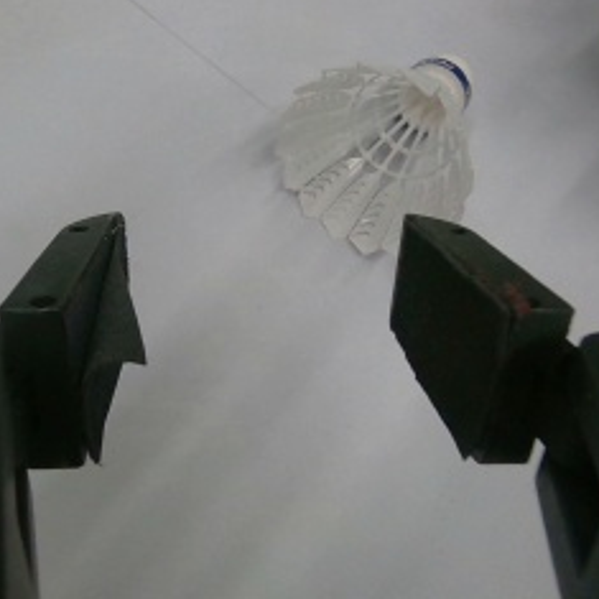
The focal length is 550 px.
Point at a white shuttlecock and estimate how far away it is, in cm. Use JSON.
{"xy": [370, 149], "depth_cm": 20.5}
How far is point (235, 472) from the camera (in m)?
0.164
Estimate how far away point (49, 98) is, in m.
0.195
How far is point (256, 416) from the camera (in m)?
0.171
